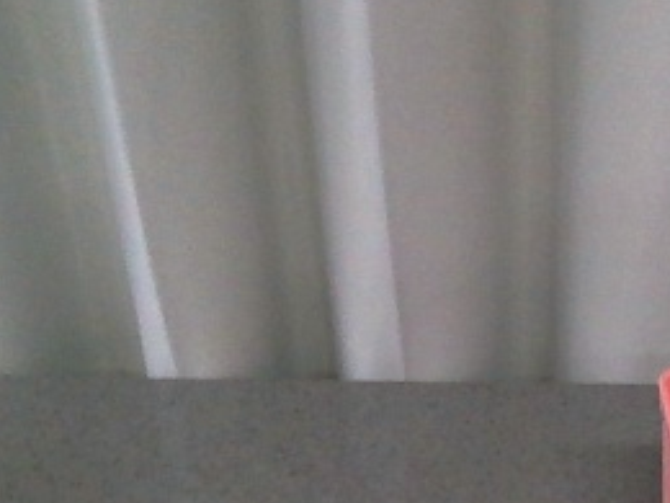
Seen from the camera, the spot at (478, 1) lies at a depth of 617 mm.
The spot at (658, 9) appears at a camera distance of 579 mm.
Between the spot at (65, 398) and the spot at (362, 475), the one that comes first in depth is the spot at (362, 475).
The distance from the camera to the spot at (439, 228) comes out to 670 mm.
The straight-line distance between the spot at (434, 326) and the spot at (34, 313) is 287 mm.
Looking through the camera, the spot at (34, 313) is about 778 mm away.
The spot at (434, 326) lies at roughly 701 mm from the camera.
